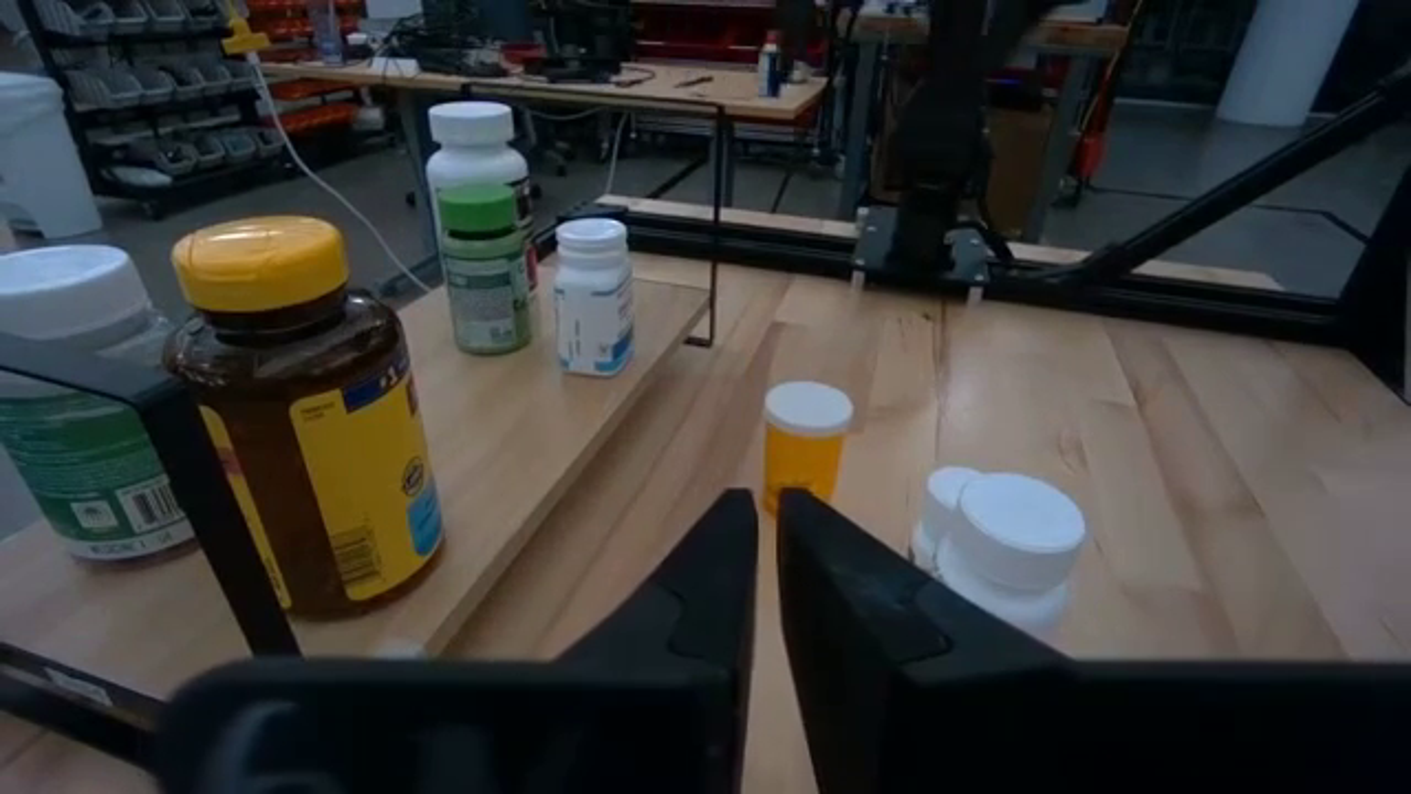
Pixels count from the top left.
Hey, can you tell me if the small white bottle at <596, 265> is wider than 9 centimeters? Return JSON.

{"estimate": false}

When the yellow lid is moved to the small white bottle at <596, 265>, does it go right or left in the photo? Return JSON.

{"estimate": "right"}

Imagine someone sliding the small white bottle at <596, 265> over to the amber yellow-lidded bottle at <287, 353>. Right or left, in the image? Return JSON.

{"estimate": "left"}

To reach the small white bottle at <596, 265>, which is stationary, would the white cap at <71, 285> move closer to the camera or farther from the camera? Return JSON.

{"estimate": "farther"}

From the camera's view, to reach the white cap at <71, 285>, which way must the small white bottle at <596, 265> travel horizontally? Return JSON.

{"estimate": "left"}

